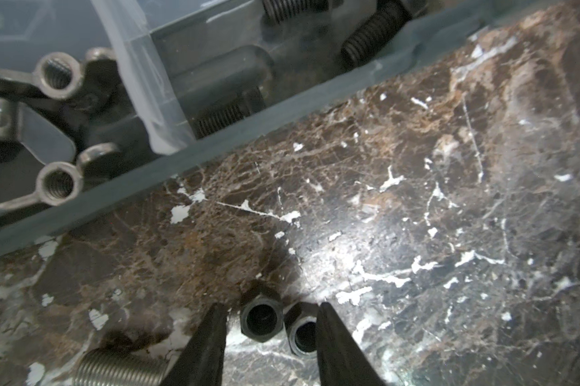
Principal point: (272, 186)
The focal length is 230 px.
Could you work out the 3D offset from the gripper's fingertips to the dark hex nut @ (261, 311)? Three numbers please, in mm, along the camera axes: x right, y down, z forward.
Answer:
(-4, 6, 19)
position of the screw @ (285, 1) wrt camera, x right, y down, z forward, units mm?
Answer:
(6, -75, 97)
